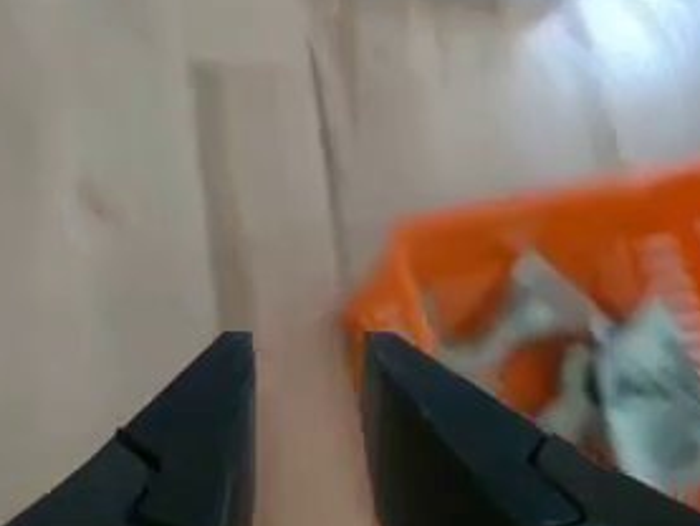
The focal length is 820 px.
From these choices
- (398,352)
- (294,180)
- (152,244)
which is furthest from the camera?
(294,180)

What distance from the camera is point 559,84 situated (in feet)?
1.099

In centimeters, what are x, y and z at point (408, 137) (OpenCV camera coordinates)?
(2.0, -4.4, 29.3)

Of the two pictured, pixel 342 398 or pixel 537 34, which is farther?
pixel 537 34

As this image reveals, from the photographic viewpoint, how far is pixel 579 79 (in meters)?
0.341

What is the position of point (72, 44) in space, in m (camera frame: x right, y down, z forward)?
(-0.085, -0.067, 0.242)

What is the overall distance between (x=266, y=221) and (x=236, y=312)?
3.2 centimetres

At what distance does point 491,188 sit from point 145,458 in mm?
250

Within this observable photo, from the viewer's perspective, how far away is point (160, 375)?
23.1 cm

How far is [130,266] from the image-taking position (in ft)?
0.769

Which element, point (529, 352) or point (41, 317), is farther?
point (529, 352)

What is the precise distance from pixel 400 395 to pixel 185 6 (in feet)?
0.679

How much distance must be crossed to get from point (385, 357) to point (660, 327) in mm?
214

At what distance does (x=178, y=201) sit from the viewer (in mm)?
247

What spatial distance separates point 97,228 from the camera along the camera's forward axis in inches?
9.14

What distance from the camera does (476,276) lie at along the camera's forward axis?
0.284 meters

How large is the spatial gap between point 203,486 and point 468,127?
0.258m

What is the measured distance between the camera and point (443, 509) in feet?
0.269

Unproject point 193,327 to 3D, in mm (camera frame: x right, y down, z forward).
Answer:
(-46, 19, 239)

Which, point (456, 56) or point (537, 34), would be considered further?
point (537, 34)

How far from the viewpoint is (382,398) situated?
0.100 m

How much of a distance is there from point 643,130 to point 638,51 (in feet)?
0.121

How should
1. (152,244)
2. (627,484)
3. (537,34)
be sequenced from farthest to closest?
1. (537,34)
2. (152,244)
3. (627,484)
